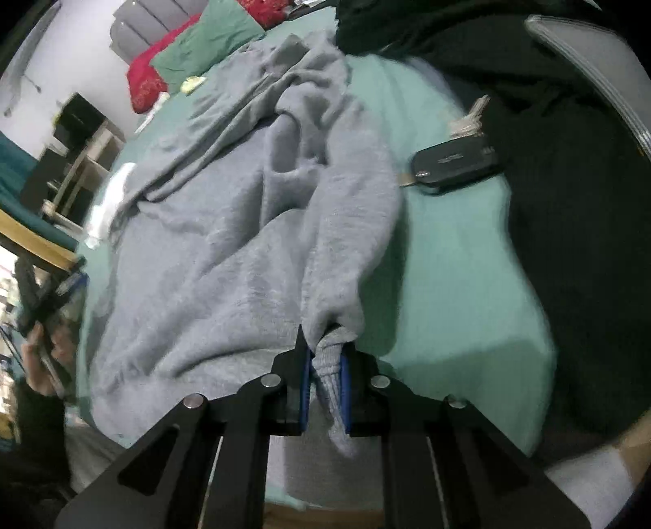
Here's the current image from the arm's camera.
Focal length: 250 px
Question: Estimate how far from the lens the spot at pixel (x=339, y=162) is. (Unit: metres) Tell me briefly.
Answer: The depth at the spot at pixel (x=339, y=162) is 0.148 metres.

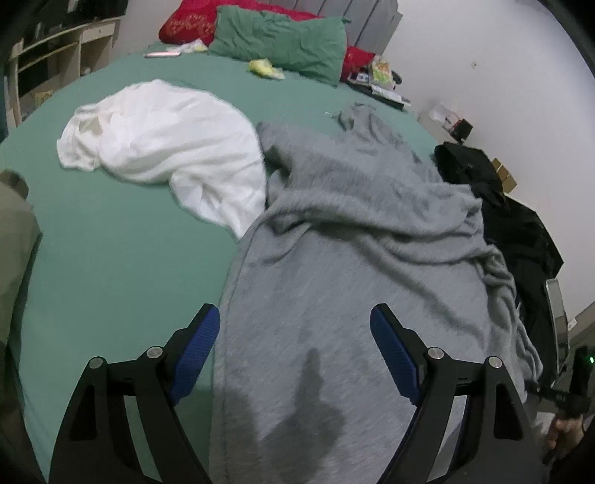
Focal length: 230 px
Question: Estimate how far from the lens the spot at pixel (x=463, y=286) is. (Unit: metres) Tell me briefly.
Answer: The depth at the spot at pixel (x=463, y=286) is 0.270 metres.

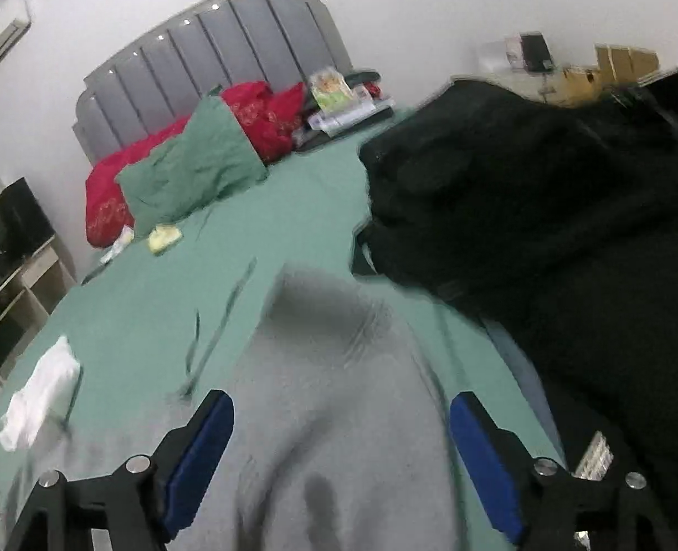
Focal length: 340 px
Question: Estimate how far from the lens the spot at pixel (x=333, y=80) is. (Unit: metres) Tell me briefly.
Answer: The depth at the spot at pixel (x=333, y=80) is 1.156 metres.

